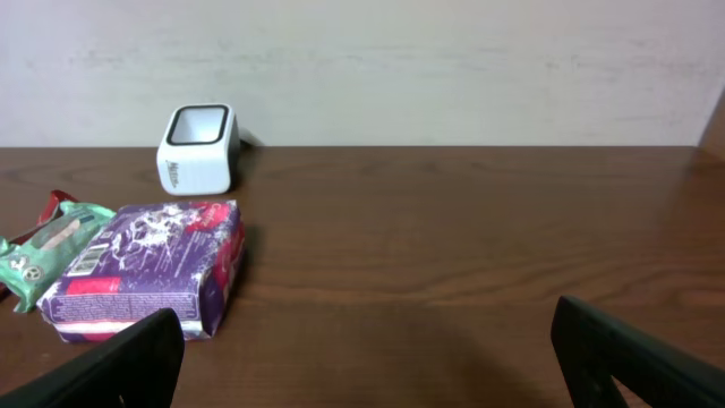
Swiping on a touchscreen showing this image from the purple package seen at 160,261 straight over to the mint-green pouch seen at 36,260, would the swipe go left or right?
Answer: Left.
If someone named the wrong side of the mint-green pouch seen at 36,260 for the purple package seen at 160,261 from the camera's view, which side would a correction say: right or left?
Answer: Right.
